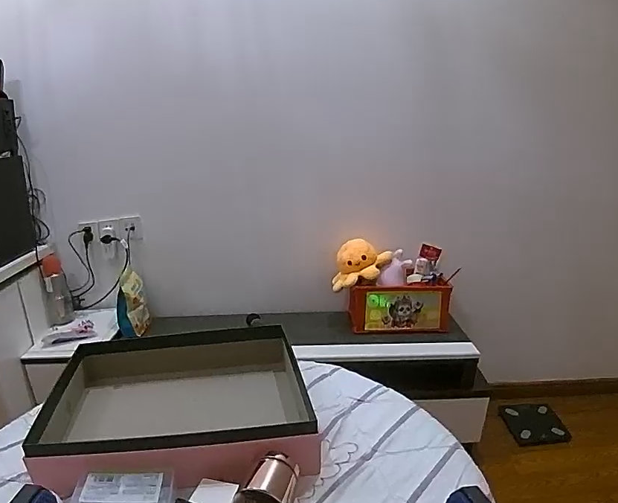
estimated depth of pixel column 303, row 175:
157.8 cm
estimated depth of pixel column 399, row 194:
160.3 cm
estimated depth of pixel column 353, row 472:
39.0 cm
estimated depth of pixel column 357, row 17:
146.7 cm
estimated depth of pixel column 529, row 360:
175.3 cm
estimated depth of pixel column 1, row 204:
130.0 cm
